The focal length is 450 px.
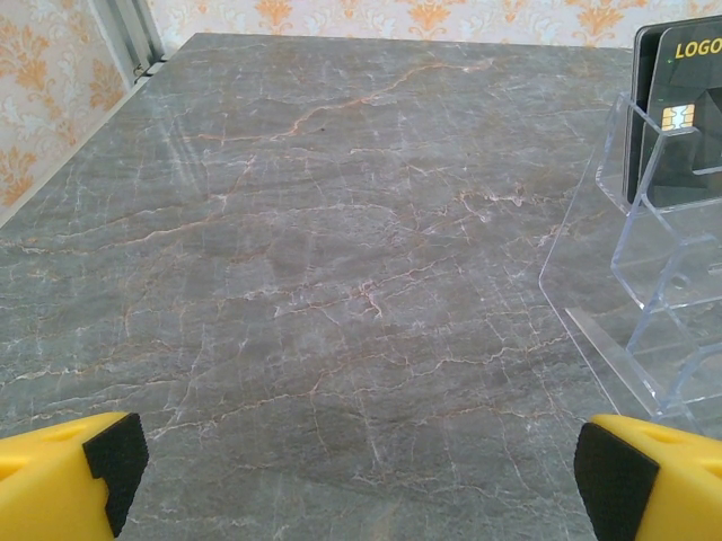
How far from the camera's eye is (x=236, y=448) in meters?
0.171

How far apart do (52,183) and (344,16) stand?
283mm

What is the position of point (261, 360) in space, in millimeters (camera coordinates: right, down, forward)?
(-42, 39, 196)

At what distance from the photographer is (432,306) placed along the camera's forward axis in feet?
0.690

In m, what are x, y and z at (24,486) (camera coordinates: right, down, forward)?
(-0.048, 0.031, 0.064)

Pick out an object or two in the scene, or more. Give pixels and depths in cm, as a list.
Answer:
- dark card [677,113]: 13.9 cm

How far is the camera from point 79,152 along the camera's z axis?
30.8cm

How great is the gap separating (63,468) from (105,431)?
11 millimetres

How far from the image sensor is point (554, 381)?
0.183 metres

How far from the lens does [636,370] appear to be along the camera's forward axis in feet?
0.603

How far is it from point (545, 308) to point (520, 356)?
0.031 metres

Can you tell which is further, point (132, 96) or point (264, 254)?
point (132, 96)

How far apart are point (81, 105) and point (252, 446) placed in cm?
38.5

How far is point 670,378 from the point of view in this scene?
0.181 meters

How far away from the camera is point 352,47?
0.400 m

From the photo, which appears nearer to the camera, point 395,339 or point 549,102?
point 395,339

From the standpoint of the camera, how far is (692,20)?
0.132 metres

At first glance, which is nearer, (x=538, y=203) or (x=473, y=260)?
(x=473, y=260)
